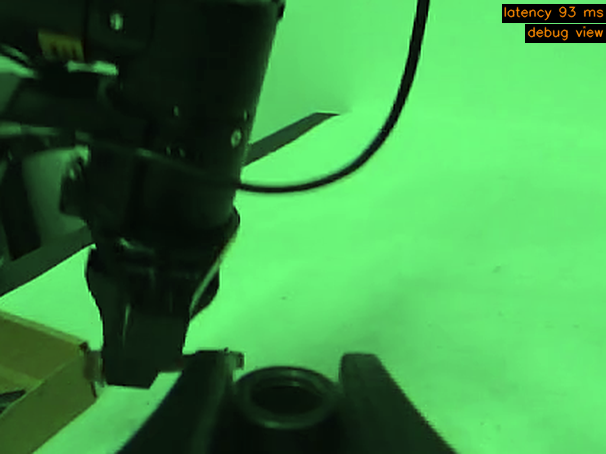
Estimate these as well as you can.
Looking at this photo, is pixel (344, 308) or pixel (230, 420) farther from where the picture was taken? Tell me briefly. Pixel (344, 308), by depth.
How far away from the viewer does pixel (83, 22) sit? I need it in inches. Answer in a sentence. It's 9.3 inches away.
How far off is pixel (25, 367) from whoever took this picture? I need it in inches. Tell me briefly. Around 18.4 inches.
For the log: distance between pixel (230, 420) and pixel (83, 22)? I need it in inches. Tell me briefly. 6.9 inches
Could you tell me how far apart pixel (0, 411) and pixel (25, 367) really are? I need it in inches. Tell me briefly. 2.1 inches
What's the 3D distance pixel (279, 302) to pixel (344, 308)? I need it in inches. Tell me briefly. 1.9 inches or so.
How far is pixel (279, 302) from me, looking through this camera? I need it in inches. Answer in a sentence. That's 20.3 inches.
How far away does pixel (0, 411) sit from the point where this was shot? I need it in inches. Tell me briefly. Estimated at 16.4 inches.
